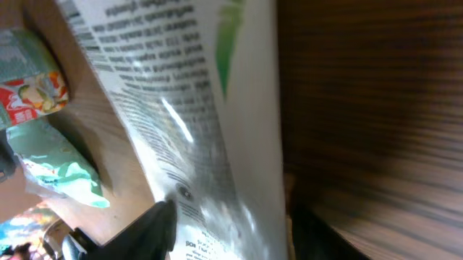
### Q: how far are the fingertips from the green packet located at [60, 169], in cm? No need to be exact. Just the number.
19

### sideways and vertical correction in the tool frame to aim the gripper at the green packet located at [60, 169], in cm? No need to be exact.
left: 15 and down: 5

